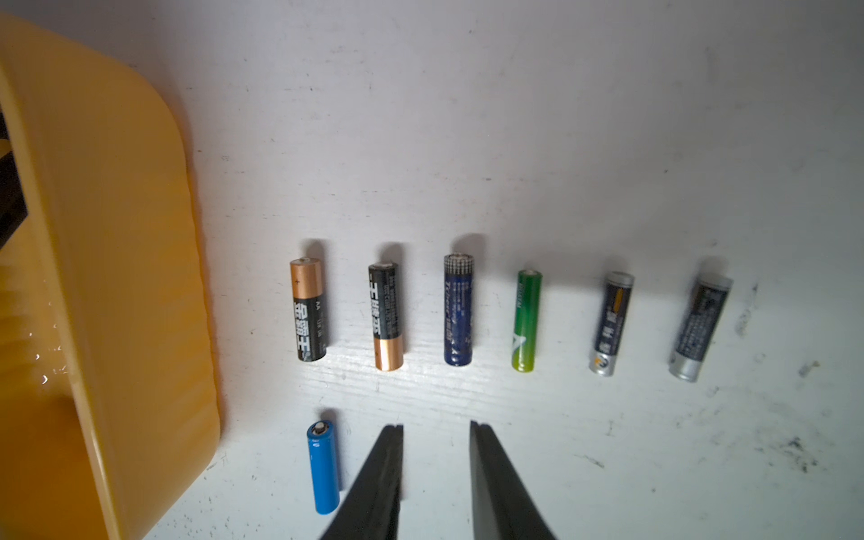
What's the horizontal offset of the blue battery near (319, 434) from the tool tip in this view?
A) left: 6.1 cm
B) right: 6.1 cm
A)
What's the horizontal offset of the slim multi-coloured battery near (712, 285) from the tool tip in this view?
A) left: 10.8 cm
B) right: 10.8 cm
B)
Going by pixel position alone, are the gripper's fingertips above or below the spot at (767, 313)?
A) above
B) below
B)
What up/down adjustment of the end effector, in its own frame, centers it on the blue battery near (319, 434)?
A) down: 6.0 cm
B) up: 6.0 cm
A)
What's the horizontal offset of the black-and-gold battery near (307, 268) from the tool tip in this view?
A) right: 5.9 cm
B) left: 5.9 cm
B)
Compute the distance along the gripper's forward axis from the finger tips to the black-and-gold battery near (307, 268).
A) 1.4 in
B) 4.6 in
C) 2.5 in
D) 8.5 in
C)
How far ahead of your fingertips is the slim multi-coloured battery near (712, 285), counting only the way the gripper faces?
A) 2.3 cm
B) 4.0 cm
B)
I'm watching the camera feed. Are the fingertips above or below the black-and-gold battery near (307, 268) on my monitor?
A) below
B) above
A)
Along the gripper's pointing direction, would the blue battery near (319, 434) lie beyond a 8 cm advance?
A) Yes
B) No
B)
